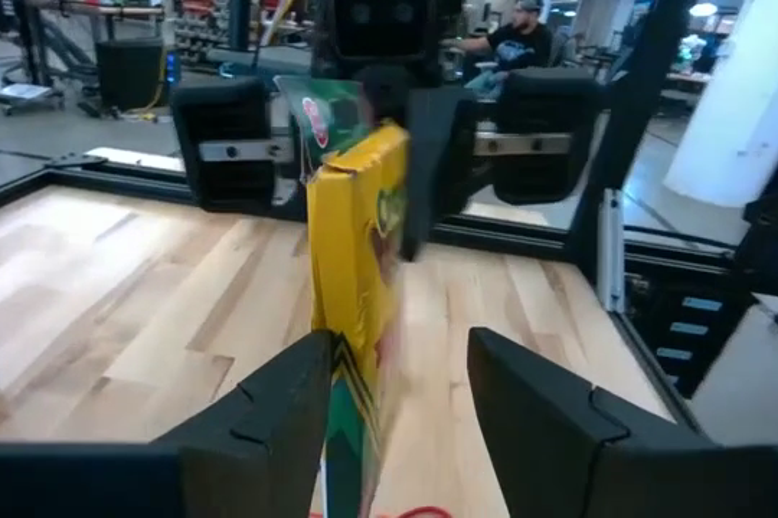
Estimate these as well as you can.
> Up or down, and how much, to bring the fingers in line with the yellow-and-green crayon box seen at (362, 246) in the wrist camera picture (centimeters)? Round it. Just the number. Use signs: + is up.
2
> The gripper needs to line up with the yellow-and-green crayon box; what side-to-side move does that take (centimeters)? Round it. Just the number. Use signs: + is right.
-1
